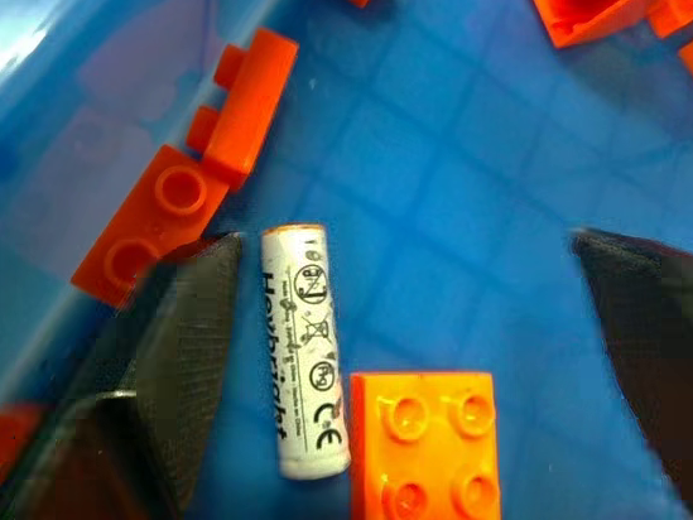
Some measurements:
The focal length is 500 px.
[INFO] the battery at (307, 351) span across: 1.3 cm
